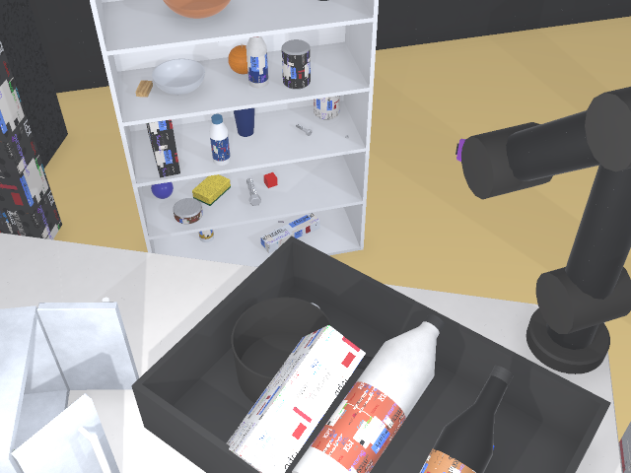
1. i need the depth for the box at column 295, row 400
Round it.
about 3 ft
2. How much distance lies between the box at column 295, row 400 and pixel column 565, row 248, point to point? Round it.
about 6 ft
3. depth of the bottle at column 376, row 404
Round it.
about 3 ft
